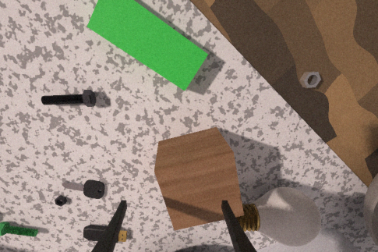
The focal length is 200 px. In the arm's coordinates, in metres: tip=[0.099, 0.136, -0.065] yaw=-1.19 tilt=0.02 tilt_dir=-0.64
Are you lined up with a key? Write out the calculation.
Key: at (87, 188)
Spot straight below the gripper: (174, 190)
Error right in the image ≈ -0.090 m
Error up in the image ≈ -0.035 m
Image right, in the arm's axes = (cos(yaw), sin(yaw)) = (cos(-1.19), sin(-1.19)) = (0.372, -0.928)
Image up, in the arm's axes = (-sin(yaw), cos(yaw)) = (0.928, 0.372)
Move = error right · image right + error up · image up = -0.090 · (0.372, -0.928) + (-0.035) · (0.928, 0.372) = (-0.066, 0.070) m
Goal = tip + move = (0.099, 0.136) + (-0.066, 0.070) = (0.033, 0.206) m
Distance to move = √((-0.066)² + 0.070²) = 0.096 m
Lined up (within 0.02 m)? 0.096 ≥ 0.02, so no
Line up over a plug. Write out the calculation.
Plug: at (97, 231)
Spot straight below the gripper: (174, 190)
Error right in the image ≈ -0.084 m
Error up in the image ≈ -0.089 m
Image right, in the arm's axes = (cos(yaw), sin(yaw)) = (cos(-1.19), sin(-1.19)) = (0.372, -0.928)
Image up, in the arm's axes = (-sin(yaw), cos(yaw)) = (0.928, 0.372)
Move = error right · image right + error up · image up = -0.084 · (0.372, -0.928) + (-0.089) · (0.928, 0.372) = (-0.114, 0.045) m
Goal = tip + move = (0.099, 0.136) + (-0.114, 0.045) = (-0.015, 0.181) m
Distance to move = √((-0.114)² + 0.045²) = 0.123 m
Lined up before moving (within 0.02 m)? 0.123 ≥ 0.02, so no
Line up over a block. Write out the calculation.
Block: at (197, 178)
Spot straight below the gripper: (174, 190)
Error right in the image ≈ 0.017 m
Error up in the image ≈ 0.009 m
Image right, in the arm's axes = (cos(yaw), sin(yaw)) = (cos(-1.19), sin(-1.19)) = (0.372, -0.928)
Image up, in the arm's axes = (-sin(yaw), cos(yaw)) = (0.928, 0.372)
Move = error right · image right + error up · image up = 0.017 · (0.372, -0.928) + 0.009 · (0.928, 0.372) = (0.015, -0.012) m
Goal = tip + move = (0.099, 0.136) + (0.015, -0.012) = (0.114, 0.124) m
Distance to move = √(0.015² + (-0.012)²) = 0.019 m
Lined up before moving (within 0.02 m)? 0.019 < 0.02, so yes
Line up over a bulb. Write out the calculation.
Bulb: at (283, 217)
Spot straight below the gripper: (174, 190)
Error right in the image ≈ 0.095 m
Error up in the image ≈ -0.039 m
Image right, in the arm's axes = (cos(yaw), sin(yaw)) = (cos(-1.19), sin(-1.19)) = (0.372, -0.928)
Image up, in the arm's axes = (-sin(yaw), cos(yaw)) = (0.928, 0.372)
Move = error right · image right + error up · image up = 0.095 · (0.372, -0.928) + (-0.039) · (0.928, 0.372) = (-0.001, -0.103) m
Goal = tip + move = (0.099, 0.136) + (-0.001, -0.103) = (0.098, 0.033) m
Distance to move = √((-0.001)² + (-0.103)²) = 0.103 m
Lined up before moving (within 0.02 m)? 0.103 ≥ 0.02, so no
